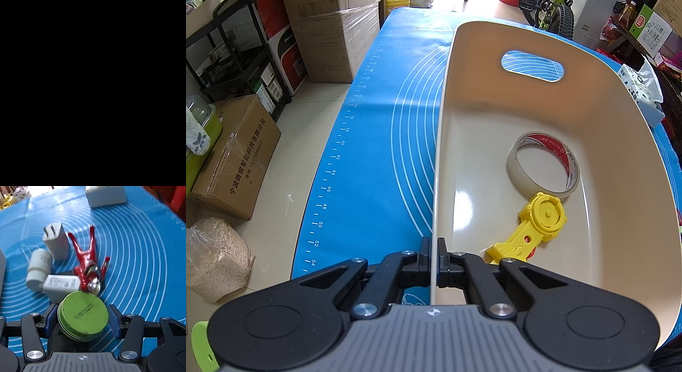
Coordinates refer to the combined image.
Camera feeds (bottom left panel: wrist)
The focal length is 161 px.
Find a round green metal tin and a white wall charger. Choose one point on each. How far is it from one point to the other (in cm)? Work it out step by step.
Round green metal tin: pixel (83, 315), depth: about 12.3 cm
White wall charger: pixel (55, 243), depth: about 24.9 cm
Offset in the image plane: about 9.1 cm
Depth offset = 24.9 - 12.3 = 12.6 cm
Total distance = sqrt(offset in the image plane^2 + depth offset^2) = sqrt(9.1^2 + 12.6^2) = 15.5 cm
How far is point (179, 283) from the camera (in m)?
0.194
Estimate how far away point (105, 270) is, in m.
0.231
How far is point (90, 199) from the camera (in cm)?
34.7
